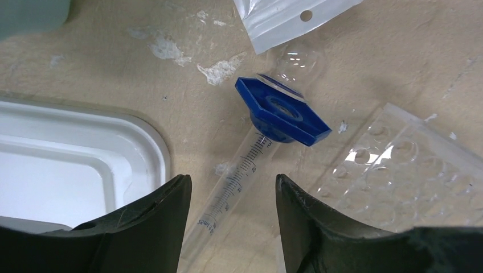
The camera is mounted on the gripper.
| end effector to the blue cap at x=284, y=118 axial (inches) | 0.3 |
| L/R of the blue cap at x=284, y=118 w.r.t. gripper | right |
